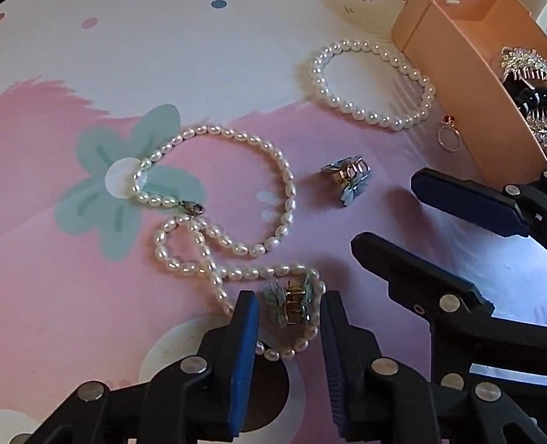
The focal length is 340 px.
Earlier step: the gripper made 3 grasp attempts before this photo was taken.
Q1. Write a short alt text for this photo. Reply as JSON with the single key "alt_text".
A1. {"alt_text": "A robot gripper over a patterned surface with strings of pearl-like beads, two small clips and an open box of accessories"}

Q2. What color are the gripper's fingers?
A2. The gripper's fingers are black.

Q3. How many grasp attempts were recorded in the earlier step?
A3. The earlier step recorded 3 grasp attempts.

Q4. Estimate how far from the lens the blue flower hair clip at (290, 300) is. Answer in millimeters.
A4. 131

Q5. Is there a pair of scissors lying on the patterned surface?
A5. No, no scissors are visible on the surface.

